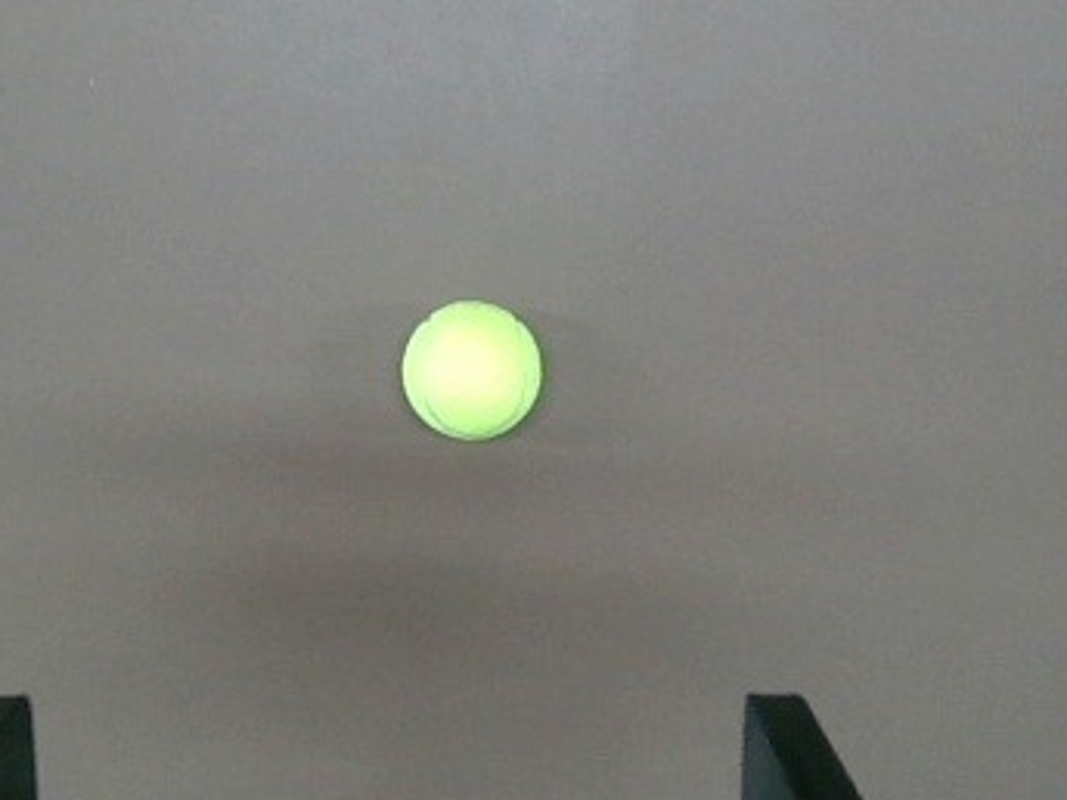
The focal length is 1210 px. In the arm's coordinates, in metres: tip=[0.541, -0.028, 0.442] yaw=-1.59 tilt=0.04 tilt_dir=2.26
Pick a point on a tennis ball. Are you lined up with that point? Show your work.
Tennis ball: at (469, 358)
Spot straight below the gripper: (475, 285)
Offset right in the image ~ -0.002 m
Offset up in the image ~ -0.027 m
Image right, in the arm's axes = (cos(yaw), sin(yaw)) = (cos(-1.59), sin(-1.59)) = (-0.019, -1.000)
Image up, in the arm's axes = (-sin(yaw), cos(yaw)) = (1.000, -0.019)
Move = offset right * image right + offset up * image up = -0.002 * (-0.019, -1.000) + (-0.027) * (1.000, -0.019) = (-0.027, 0.003) m
New position = tip + move = (0.541, -0.028) + (-0.027, 0.003) = (0.514, -0.025) m
Distance to move = sqrt((-0.027)**2 + 0.003**2) = 0.027 m
Lined up (within 0.02 m)? 0.027 >= 0.02, so no
